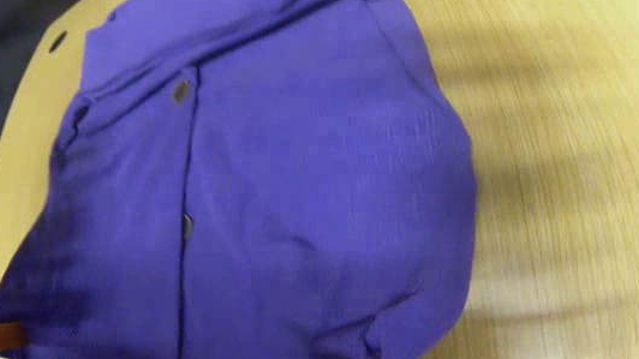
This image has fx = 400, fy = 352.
If I'm looking through this camera, how far away is the spot at pixel (424, 317)? Use cm. Tell me briefly.
About 16.5 cm from the camera.

The spot at pixel (293, 78) is how far from the camera? Use cm. Answer in a sentence.
Its depth is about 24.8 cm.

Please tell me the depth of the spot at pixel (262, 73) as seen from the camera. Use cm. Tell me briefly.
26.1 cm or so.

How far is it from the spot at pixel (424, 317) over to the spot at pixel (262, 73)? Use cm. Tell me briefly.
Somewhere around 20.4 cm.

Please give distance of the spot at pixel (335, 84) from the spot at pixel (506, 114). Use cm. Tell me briefly.
Roughly 10.4 cm.

Checking: how far is the spot at pixel (284, 291) from the spot at pixel (293, 78)? Use cm. Answer in a sentence.
That's roughly 15.1 cm.

Taking 9.8 cm as the threshold, is the spot at pixel (506, 114) beyond it from the camera? Reply YES or NO.
YES

